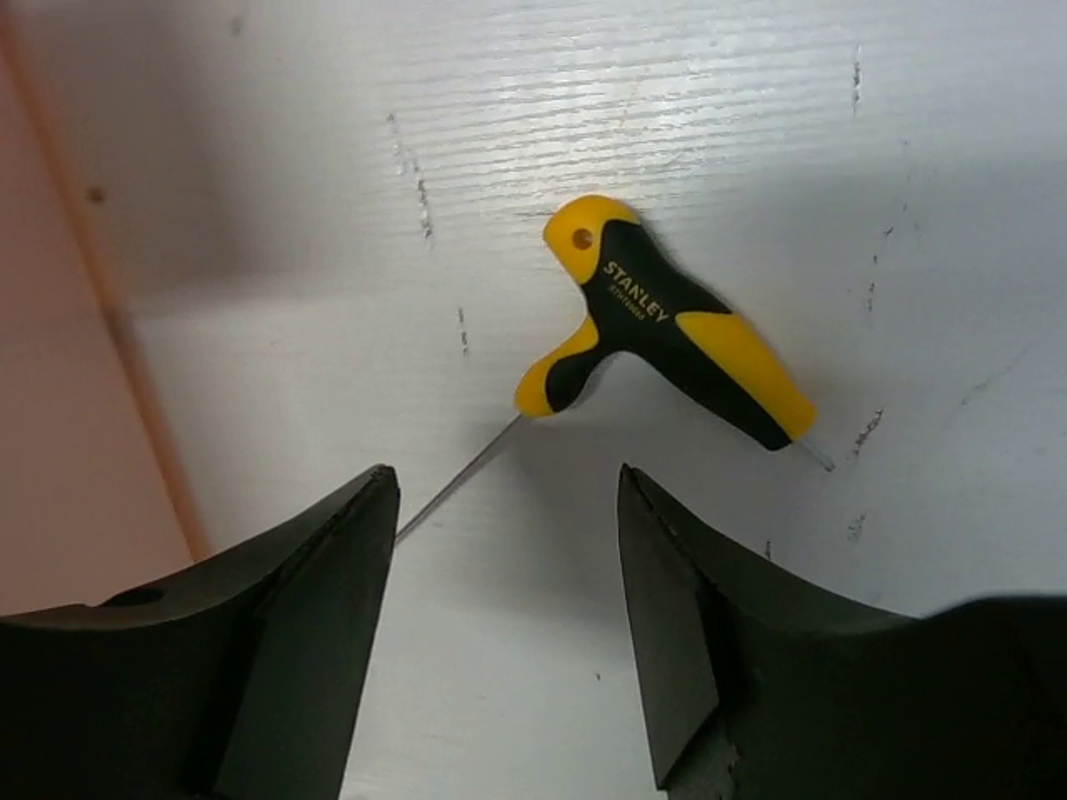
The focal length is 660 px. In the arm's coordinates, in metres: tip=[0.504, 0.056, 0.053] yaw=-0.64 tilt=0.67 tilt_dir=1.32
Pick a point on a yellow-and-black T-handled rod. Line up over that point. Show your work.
Yellow-and-black T-handled rod: at (651, 312)
Where the gripper would land: (549, 436)
Gap right in the image: about 0.028 m
Gap up in the image: about 0.037 m
Image right, in the arm's axes = (cos(yaw), sin(yaw)) = (cos(-0.64), sin(-0.64)) = (0.802, -0.597)
Image up, in the arm's axes = (-sin(yaw), cos(yaw)) = (0.597, 0.802)
Move = gap right * image right + gap up * image up = 0.028 * (0.802, -0.597) + 0.037 * (0.597, 0.802) = (0.045, 0.013) m
Target = tip + move = (0.504, 0.056) + (0.045, 0.013) = (0.549, 0.069) m
Distance to move = sqrt(0.045^2 + 0.013^2) = 0.047 m
Lined up before the move (within 0.02 m)? 0.047 >= 0.02, so no
